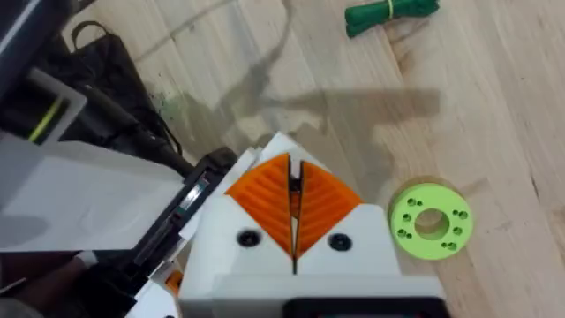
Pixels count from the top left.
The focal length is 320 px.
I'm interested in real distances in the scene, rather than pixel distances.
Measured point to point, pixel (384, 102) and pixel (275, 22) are 15.5 centimeters apart.
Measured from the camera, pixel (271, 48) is 37.5 centimeters away.
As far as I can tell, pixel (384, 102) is 37.0 centimeters from the camera.
